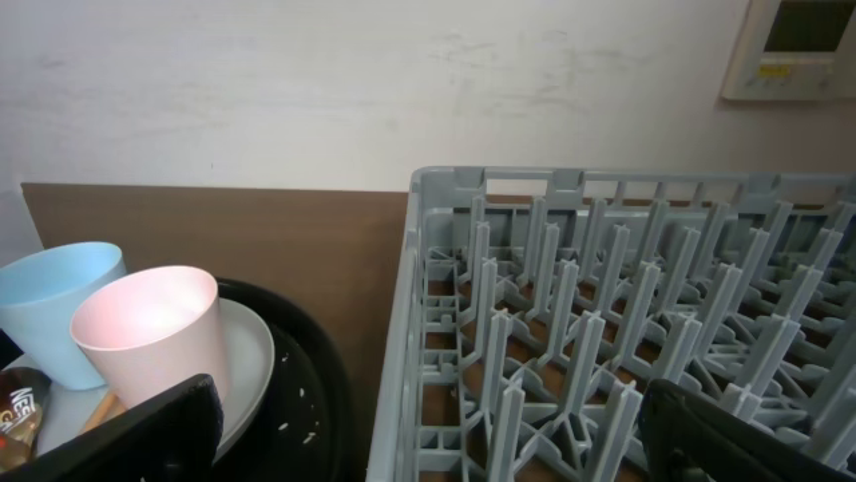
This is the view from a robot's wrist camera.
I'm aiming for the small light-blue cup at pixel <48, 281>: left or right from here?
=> Left
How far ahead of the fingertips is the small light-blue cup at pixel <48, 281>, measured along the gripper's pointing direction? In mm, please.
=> 189 millimetres
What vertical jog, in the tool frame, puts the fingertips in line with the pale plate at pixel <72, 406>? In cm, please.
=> 15 centimetres down
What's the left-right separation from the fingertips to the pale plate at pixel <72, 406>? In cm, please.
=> 24 centimetres left
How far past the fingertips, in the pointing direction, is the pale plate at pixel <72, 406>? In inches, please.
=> 6 inches
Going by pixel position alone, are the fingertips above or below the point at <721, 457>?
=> Above
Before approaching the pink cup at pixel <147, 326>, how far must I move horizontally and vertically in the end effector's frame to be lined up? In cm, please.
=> 18 centimetres left and 10 centimetres down
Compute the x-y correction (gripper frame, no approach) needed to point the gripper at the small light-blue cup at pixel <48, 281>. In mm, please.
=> 265 millimetres left and 81 millimetres down
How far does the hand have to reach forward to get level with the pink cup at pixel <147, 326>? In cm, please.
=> 16 centimetres
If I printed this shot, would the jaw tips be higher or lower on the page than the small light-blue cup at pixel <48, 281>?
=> Lower
